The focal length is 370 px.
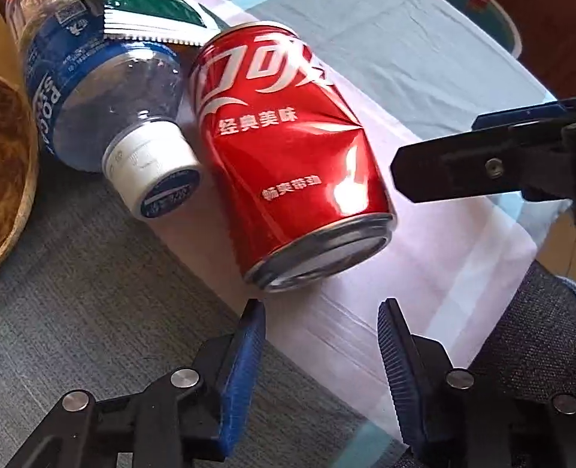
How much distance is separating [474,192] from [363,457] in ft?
0.36

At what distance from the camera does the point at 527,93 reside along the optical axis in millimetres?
221

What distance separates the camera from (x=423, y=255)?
16.1cm

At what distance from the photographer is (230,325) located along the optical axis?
139mm

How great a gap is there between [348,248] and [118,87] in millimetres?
96

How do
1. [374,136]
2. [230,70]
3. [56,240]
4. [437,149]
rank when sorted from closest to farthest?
[437,149] → [230,70] → [56,240] → [374,136]

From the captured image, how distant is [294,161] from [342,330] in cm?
7.5

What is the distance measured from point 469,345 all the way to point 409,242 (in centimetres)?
5.7

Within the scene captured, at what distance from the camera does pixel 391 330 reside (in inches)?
4.13

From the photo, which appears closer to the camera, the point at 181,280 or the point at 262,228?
the point at 262,228

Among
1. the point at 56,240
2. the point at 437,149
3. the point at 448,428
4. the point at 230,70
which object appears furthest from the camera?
the point at 56,240

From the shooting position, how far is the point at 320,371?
0.14 m

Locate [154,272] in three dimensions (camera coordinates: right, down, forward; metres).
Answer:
(-0.054, 0.016, 0.141)

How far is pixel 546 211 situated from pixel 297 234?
0.18m

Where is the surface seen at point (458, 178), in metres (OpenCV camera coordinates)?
(0.047, -0.015, 0.092)

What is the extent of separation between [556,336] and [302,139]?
20.9 centimetres

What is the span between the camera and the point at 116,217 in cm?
14.7

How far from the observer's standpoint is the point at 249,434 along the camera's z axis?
124 mm

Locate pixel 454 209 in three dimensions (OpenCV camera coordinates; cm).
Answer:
(8.4, -1.2, 17.2)

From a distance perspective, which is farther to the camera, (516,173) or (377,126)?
(377,126)

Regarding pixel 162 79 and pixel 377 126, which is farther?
pixel 377 126

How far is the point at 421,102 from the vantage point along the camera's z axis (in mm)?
196

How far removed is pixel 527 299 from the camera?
0.20m
